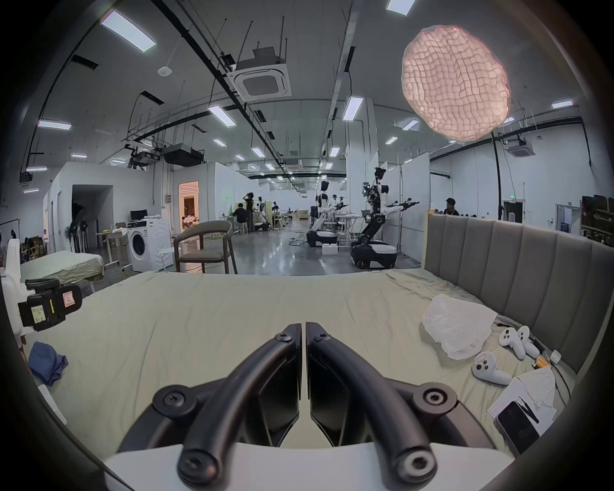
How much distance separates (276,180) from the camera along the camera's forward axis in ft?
24.534

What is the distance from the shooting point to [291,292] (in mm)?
789

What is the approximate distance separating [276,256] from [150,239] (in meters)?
2.293

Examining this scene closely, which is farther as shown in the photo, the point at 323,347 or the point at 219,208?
the point at 219,208

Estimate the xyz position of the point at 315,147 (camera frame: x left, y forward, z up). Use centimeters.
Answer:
(-36.6, 753.8, 450.5)

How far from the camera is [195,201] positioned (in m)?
6.469

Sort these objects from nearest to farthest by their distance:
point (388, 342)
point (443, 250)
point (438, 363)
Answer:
point (438, 363), point (388, 342), point (443, 250)

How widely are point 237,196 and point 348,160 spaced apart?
4.786 metres

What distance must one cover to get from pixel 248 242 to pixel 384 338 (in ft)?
16.278

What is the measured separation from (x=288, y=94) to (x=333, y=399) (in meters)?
4.127

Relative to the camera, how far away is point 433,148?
20.524ft

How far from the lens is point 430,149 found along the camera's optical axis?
254.79 inches

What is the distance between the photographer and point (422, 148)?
685.3 cm

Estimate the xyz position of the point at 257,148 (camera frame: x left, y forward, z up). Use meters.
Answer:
(2.068, 6.673, 4.062)

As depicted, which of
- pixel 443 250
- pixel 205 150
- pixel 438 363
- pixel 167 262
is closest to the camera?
pixel 438 363

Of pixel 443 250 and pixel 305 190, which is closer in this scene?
pixel 443 250

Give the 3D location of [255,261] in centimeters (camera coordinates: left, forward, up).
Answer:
(93.9, 322.4, -27.9)

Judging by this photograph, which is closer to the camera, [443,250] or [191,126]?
[443,250]

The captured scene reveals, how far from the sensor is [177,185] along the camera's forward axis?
246.26 inches

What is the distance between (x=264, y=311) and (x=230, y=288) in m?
0.295

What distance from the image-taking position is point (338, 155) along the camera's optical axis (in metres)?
7.024

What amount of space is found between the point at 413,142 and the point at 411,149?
1.292 feet

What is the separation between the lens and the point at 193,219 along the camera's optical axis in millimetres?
6557
